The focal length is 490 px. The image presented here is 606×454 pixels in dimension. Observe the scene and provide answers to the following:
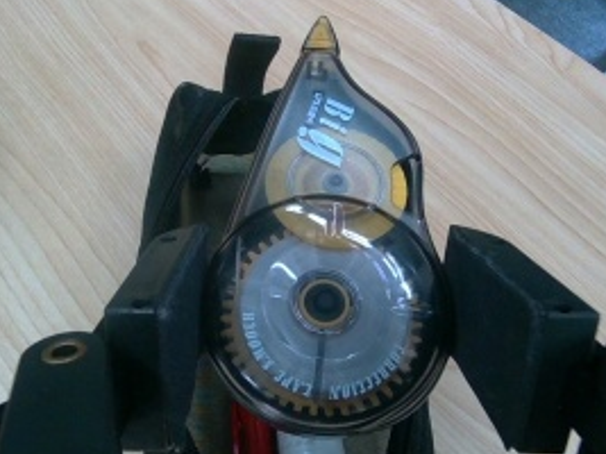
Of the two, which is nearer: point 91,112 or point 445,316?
point 445,316

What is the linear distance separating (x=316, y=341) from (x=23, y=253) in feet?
0.606

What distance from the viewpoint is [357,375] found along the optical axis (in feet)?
0.264

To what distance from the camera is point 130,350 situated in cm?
6.7

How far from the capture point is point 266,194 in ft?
0.308

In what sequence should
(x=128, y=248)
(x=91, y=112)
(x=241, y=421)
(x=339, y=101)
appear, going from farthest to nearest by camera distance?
(x=91, y=112), (x=128, y=248), (x=241, y=421), (x=339, y=101)

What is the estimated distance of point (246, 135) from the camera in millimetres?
226

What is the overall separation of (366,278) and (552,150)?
0.881 ft

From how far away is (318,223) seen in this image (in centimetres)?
8.8

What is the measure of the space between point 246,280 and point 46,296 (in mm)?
160

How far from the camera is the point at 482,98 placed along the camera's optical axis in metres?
0.323

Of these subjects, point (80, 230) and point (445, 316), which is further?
point (80, 230)

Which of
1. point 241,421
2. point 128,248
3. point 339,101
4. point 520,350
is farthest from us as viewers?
point 128,248

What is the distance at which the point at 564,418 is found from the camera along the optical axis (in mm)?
72

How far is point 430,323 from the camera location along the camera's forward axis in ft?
0.276

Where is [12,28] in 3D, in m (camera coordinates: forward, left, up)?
(0.288, 0.174, 0.119)

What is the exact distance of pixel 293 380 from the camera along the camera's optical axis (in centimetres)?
8.0

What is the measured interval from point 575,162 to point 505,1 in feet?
4.675

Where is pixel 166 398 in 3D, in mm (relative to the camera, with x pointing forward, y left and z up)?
(70, 20, -25)

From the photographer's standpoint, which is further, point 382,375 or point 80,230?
point 80,230

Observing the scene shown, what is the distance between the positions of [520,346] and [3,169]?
247mm

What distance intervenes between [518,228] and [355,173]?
20.5 centimetres

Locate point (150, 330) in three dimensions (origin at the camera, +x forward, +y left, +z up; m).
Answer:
(0.067, 0.021, -0.014)
